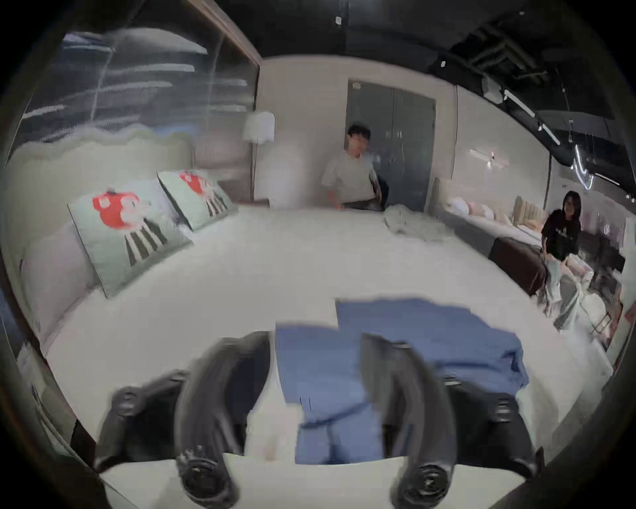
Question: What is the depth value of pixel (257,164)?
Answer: roughly 2.56 m

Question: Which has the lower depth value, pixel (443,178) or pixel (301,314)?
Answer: pixel (301,314)

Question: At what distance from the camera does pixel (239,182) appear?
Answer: roughly 2.21 m

